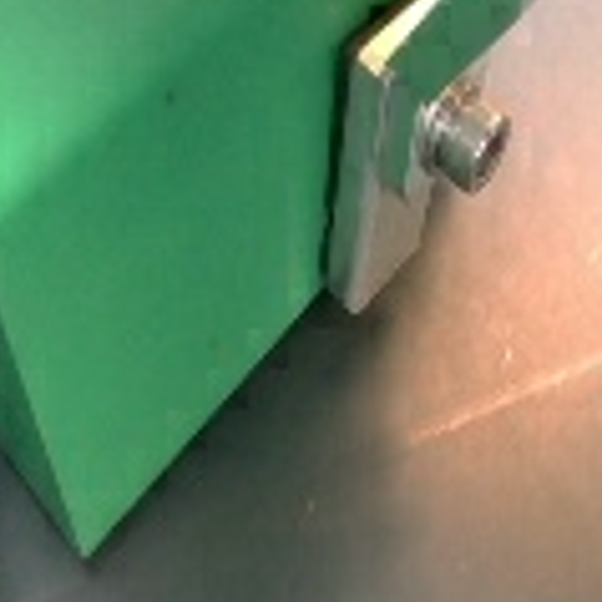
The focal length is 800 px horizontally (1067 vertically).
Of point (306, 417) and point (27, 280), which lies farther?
point (306, 417)

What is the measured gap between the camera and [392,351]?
14.8 cm

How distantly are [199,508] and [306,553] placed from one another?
0.061 ft

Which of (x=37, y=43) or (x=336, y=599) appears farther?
(x=336, y=599)

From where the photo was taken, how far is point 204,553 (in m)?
0.13

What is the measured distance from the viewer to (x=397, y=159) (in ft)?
0.41

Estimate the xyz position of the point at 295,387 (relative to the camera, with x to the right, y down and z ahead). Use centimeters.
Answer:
(-0.1, 1.2, 14.3)

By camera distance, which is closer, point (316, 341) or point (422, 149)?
point (422, 149)

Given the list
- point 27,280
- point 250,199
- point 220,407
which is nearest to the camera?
point 27,280

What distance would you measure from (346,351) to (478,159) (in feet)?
0.13

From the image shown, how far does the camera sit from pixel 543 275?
158mm

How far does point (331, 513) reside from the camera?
5.17 inches

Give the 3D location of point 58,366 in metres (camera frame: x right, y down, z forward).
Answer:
(-0.032, 0.006, 0.101)

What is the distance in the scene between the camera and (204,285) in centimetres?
11.9

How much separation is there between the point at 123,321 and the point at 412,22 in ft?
0.18

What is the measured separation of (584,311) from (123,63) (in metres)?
0.10

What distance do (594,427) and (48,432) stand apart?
0.304ft

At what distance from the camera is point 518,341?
15.0 cm

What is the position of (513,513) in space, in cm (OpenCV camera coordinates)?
(3.5, 2.6, 13.3)

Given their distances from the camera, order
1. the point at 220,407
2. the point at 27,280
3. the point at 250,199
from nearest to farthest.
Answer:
1. the point at 27,280
2. the point at 250,199
3. the point at 220,407

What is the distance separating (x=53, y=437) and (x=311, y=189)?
0.168ft

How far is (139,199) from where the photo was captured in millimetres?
99

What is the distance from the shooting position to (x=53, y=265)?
92 millimetres
